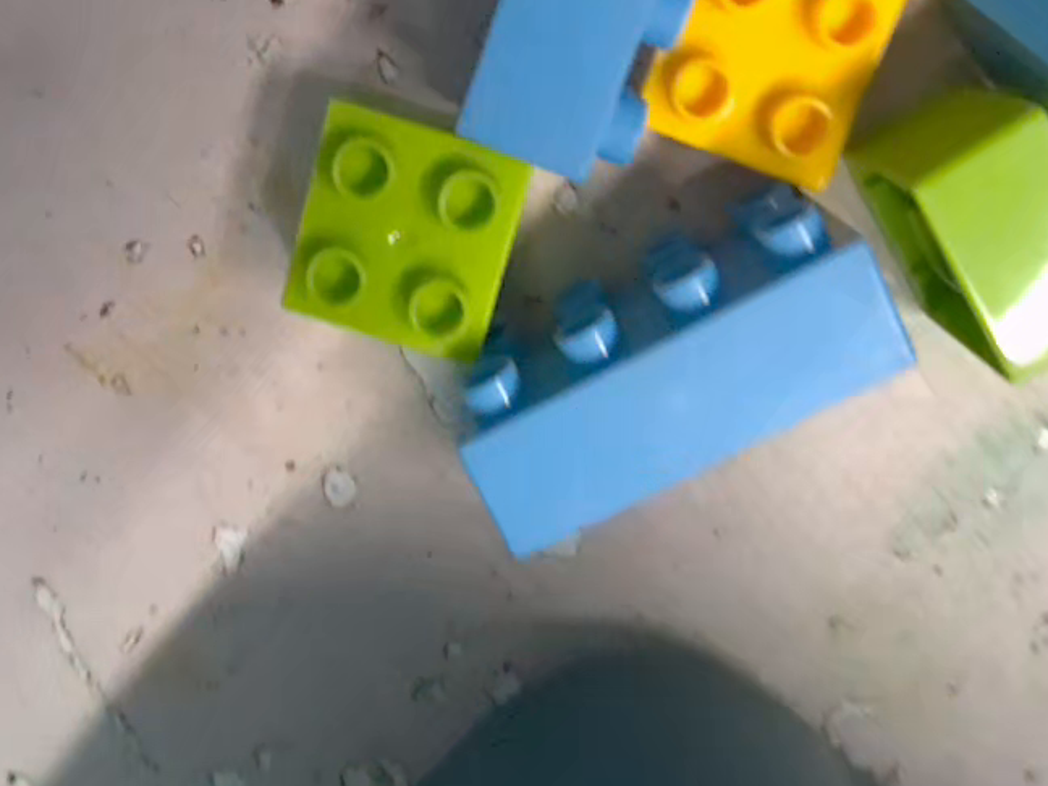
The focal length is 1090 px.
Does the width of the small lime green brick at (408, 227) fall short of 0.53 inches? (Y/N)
N

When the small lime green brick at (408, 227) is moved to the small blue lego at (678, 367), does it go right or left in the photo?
Right

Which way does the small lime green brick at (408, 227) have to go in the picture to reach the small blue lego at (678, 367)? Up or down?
Down

